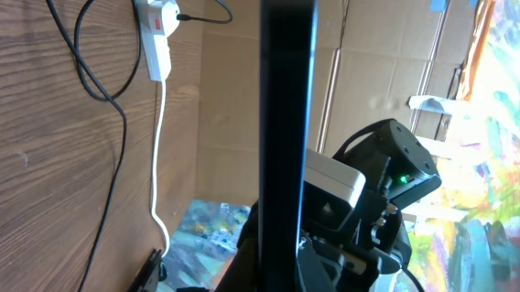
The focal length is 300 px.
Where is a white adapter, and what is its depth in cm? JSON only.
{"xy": [158, 10], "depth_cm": 47.3}
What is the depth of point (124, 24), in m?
0.450
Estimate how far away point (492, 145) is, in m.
1.034
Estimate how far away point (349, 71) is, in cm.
96.3
